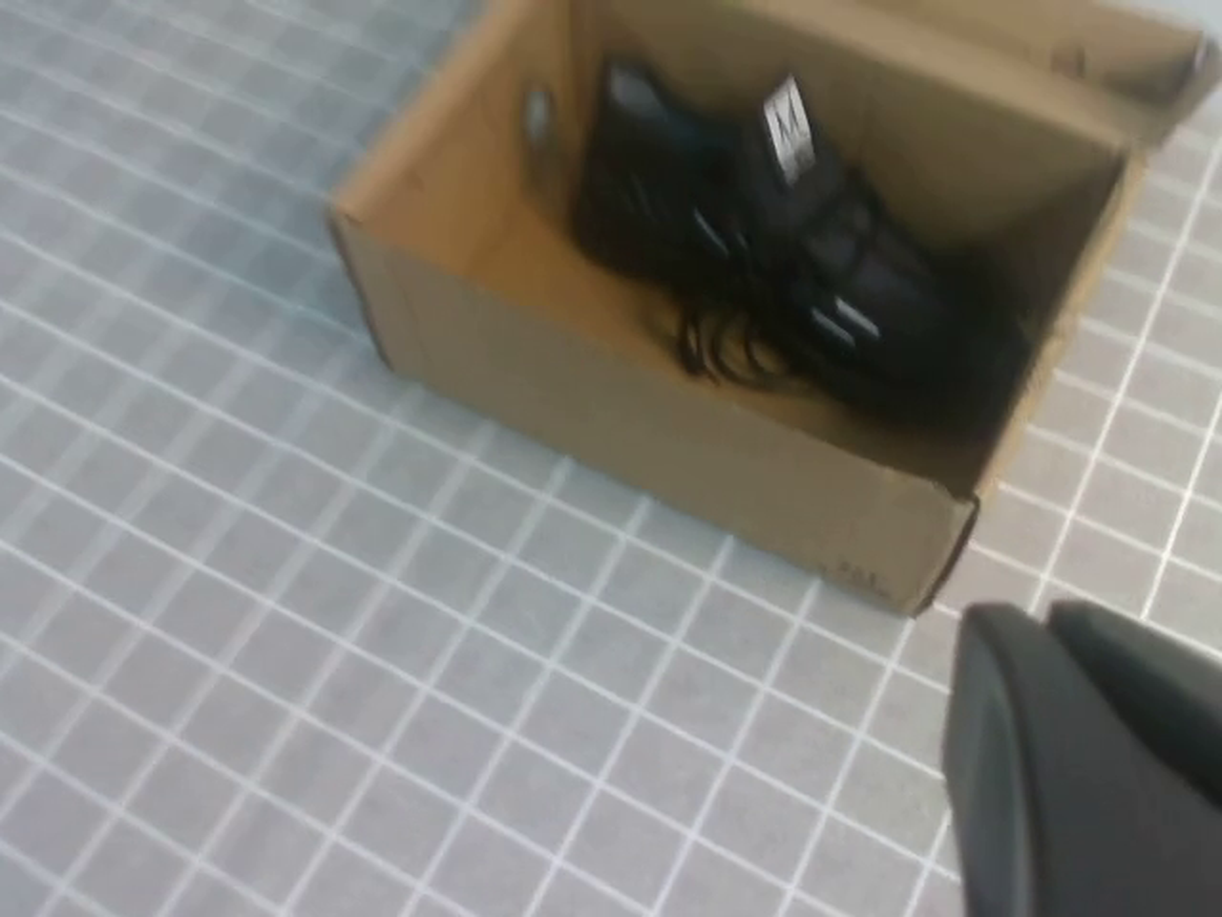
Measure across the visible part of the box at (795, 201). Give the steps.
Actual size ≈ 33.8 cm
Opposite edges: (462, 39), (1069, 335)
Size in the image = √((1069 - 462)² + (335 - 39)²) = 675 px
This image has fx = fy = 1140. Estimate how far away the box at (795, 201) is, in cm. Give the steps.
Distance from the camera = focal length · actual size / size in the image = 1140 · 33.8 / 675 = 57.1 cm
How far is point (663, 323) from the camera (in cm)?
65.7
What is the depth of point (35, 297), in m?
0.689
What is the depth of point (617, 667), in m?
0.564
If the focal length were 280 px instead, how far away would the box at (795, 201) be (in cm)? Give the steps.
Distance from the camera = focal length · actual size / size in the image = 280 · 33.8 / 675 = 14.0 cm
